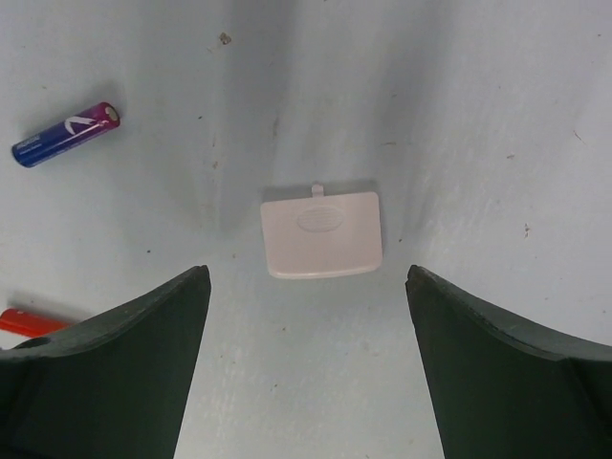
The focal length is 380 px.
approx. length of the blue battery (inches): 1.7
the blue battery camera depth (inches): 5.6
